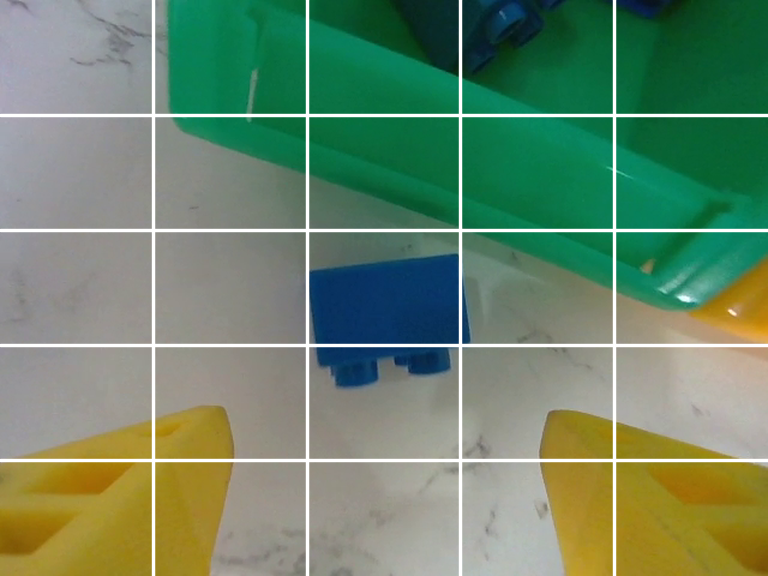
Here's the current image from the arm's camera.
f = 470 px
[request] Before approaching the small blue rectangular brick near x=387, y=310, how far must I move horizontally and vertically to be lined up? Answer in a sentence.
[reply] Jog 0.000 m to the left and 0.021 m up.
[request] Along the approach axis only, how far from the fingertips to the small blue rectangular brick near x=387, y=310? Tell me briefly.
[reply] The small blue rectangular brick near x=387, y=310: 0.013 m.
